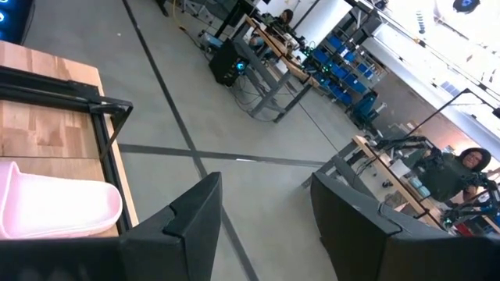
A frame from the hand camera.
> Estimate the left/right move needed to align the gripper with the pink slide. (Unit: meters) Tell me briefly.
About 0.276 m left.
> how far ahead along the gripper direction is the pink slide
(Unit: meters) Answer in a sentence.
I'd say 0.193 m.
> What vertical correction in the tool frame aligns the tool tip with the pink slide, in meters? Answer in a sentence.
Offset is 0.151 m down.
